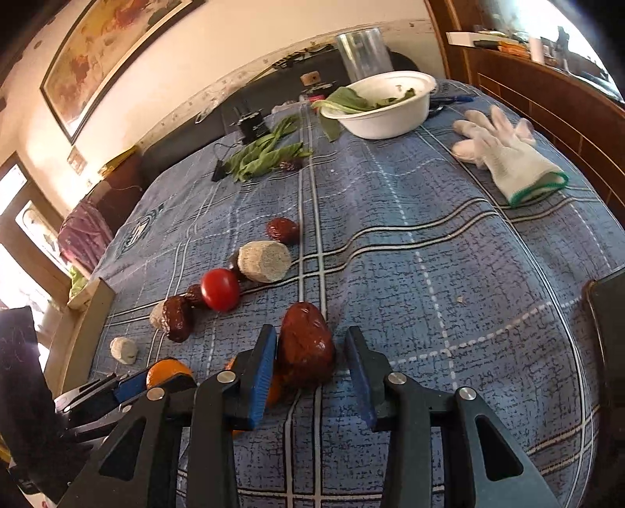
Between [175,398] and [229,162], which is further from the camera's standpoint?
[229,162]

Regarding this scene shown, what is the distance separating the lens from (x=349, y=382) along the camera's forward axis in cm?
10.9

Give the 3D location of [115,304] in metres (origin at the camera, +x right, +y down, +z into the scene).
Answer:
(-0.288, 0.050, 0.270)

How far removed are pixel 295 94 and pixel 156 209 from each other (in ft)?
3.086

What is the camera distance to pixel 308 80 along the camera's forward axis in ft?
1.119

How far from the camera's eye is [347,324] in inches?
5.08

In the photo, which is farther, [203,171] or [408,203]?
[203,171]

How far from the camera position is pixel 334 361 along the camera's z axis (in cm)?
11.4

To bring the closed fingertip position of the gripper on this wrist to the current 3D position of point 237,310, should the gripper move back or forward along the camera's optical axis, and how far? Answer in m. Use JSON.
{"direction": "forward", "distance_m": 0.038}

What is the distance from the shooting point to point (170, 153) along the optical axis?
125.0cm

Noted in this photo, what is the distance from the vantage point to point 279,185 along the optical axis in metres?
0.255

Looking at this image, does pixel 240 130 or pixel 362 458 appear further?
pixel 240 130

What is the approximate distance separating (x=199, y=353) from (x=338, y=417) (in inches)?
4.44

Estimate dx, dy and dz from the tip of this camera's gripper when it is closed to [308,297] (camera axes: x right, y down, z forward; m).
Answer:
(-0.002, -0.019, 0.024)

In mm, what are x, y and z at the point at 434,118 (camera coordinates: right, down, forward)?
(165, -199, 238)

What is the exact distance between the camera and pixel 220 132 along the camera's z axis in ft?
3.686

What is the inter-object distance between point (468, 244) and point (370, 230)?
0.225 ft

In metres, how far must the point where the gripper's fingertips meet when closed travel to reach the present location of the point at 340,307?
0.025

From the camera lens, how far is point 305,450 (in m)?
0.094

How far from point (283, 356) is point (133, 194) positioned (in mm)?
1855

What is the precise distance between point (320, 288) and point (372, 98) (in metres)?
0.285

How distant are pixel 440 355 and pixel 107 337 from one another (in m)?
0.363

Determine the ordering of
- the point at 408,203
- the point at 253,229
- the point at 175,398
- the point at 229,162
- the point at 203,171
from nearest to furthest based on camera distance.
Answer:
the point at 175,398 < the point at 408,203 < the point at 253,229 < the point at 229,162 < the point at 203,171

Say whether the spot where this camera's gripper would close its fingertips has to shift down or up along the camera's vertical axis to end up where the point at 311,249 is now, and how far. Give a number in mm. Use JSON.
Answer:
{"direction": "up", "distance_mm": 51}

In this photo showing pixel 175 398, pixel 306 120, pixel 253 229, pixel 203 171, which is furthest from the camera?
pixel 203 171

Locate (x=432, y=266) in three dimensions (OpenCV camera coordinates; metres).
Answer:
(0.074, -0.002, 0.130)

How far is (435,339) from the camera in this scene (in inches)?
4.19
